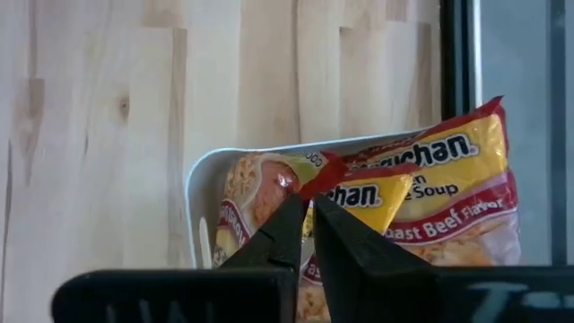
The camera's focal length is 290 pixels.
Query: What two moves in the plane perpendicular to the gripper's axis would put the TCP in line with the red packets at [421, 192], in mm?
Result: 72 millimetres right and 24 millimetres down.
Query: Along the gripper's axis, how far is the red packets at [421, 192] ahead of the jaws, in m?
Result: 0.061 metres.
